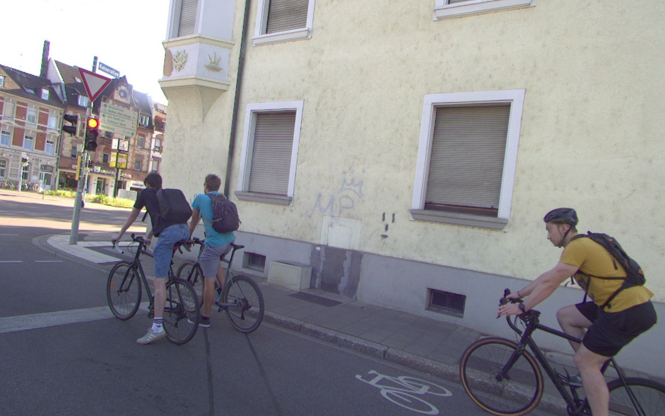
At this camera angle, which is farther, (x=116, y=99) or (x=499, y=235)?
(x=116, y=99)

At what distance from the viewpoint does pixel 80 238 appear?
11.2 metres

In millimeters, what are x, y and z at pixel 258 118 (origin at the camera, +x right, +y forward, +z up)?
(-1665, 8909, 1919)

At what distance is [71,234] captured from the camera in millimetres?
11637

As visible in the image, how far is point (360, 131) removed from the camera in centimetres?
746

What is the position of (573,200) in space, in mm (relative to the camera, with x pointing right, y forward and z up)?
(3403, 5817, 102)

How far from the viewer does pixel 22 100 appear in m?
49.0

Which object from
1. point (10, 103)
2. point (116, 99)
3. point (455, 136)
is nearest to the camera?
point (455, 136)

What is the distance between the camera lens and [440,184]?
6.88 meters

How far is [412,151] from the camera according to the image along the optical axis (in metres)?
6.95

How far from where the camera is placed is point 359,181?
7.47 meters

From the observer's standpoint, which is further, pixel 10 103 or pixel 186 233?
pixel 10 103

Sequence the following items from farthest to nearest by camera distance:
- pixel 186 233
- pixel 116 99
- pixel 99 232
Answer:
pixel 116 99 > pixel 99 232 > pixel 186 233

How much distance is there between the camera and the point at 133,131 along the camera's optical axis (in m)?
10.9

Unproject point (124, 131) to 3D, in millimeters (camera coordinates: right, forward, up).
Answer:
(-5671, 10692, 1997)

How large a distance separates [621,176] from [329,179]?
4495mm

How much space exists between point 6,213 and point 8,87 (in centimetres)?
4529

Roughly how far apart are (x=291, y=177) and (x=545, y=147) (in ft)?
14.8

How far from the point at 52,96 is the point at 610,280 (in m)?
66.2

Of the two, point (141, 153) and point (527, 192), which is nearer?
point (527, 192)

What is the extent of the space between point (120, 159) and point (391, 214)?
31943mm

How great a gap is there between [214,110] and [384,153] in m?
4.52

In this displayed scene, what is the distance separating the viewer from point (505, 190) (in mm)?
6230
